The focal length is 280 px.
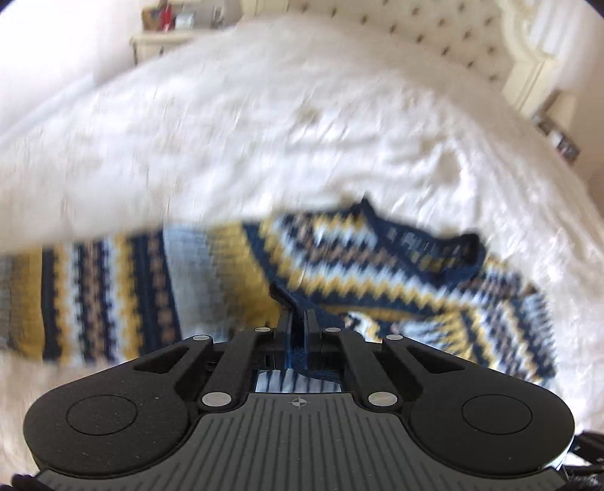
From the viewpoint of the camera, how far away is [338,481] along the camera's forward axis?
0.122 ft

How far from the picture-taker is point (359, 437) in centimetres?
4.8

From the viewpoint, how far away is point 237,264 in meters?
0.265

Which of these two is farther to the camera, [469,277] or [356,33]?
[356,33]

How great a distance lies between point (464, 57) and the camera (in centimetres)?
105.6

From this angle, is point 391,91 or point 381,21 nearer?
point 391,91

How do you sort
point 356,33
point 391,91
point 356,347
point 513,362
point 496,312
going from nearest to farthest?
point 356,347, point 513,362, point 496,312, point 391,91, point 356,33

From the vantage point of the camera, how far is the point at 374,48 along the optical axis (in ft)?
2.994

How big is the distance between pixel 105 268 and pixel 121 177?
135mm

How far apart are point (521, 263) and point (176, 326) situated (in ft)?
1.586

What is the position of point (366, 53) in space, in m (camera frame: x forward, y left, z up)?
(0.868, -0.263, 0.767)

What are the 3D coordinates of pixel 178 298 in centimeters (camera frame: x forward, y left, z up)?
(22.8, 10.5, -4.1)

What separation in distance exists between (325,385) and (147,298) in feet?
0.554

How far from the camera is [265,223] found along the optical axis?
302 mm

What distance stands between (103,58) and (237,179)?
141.6 centimetres

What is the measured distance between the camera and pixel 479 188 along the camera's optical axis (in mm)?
449

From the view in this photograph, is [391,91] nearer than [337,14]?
Yes

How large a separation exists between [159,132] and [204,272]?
259 millimetres

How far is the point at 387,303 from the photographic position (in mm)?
269

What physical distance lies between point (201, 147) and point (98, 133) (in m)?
0.181

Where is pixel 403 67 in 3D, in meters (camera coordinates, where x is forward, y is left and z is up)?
(0.862, -0.406, 0.715)

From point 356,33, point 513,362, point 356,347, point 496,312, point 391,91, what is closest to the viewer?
point 356,347

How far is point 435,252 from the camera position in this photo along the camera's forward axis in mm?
328
